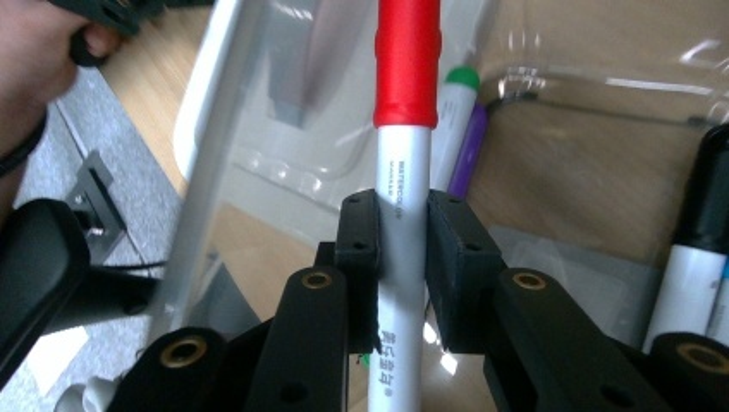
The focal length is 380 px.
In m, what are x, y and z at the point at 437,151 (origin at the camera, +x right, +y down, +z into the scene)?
(0.031, -0.022, 0.155)

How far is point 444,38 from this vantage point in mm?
185

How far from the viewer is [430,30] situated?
0.10 meters

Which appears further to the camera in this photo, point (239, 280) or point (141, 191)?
point (141, 191)

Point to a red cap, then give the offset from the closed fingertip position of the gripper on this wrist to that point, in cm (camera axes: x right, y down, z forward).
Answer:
(406, 71), offset (0.2, -4.2, -1.5)

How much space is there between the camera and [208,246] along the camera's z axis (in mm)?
242

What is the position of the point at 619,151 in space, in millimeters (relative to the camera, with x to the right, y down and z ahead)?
(109, -23, 158)

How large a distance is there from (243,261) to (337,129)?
3.97 inches

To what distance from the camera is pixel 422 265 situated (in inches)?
3.95

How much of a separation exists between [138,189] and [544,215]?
4.250 ft

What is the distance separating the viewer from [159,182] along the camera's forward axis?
3.770 ft

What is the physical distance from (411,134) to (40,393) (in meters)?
1.77

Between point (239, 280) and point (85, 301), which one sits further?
point (85, 301)

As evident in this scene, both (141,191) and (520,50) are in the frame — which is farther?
(141,191)

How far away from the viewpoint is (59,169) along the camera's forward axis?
1.36 meters

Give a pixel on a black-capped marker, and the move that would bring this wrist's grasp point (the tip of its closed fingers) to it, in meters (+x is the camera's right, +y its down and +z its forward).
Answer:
(700, 224), offset (0.110, 0.000, 0.018)

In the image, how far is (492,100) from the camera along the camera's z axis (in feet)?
0.59

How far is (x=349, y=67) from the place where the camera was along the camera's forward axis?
0.665ft

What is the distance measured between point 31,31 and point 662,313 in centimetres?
36.6
